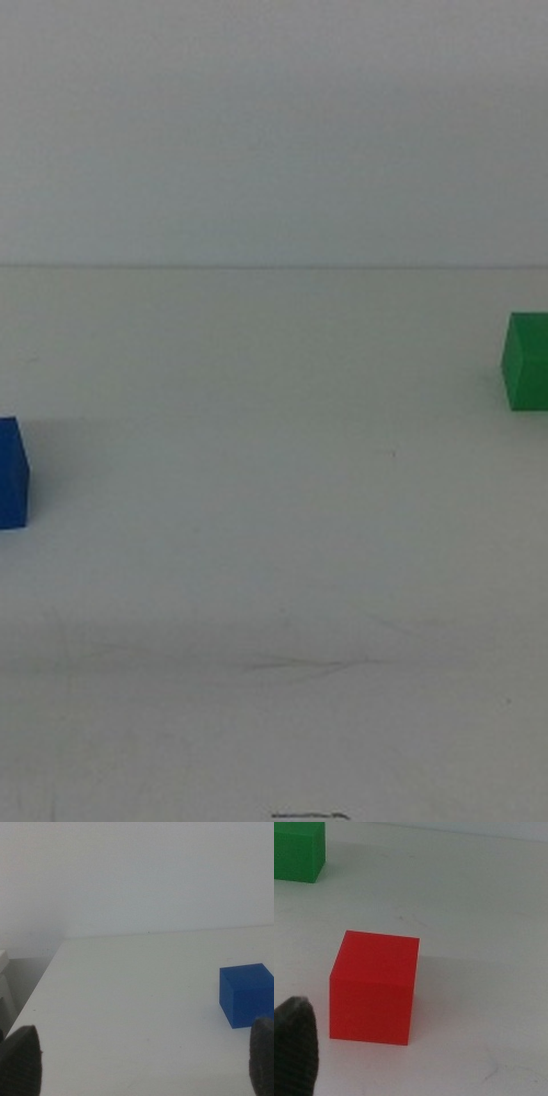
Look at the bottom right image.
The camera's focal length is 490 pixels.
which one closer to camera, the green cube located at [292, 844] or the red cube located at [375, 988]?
The red cube.
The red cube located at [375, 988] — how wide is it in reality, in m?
0.051 m.
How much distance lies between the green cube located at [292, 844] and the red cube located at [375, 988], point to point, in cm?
22.8 cm.
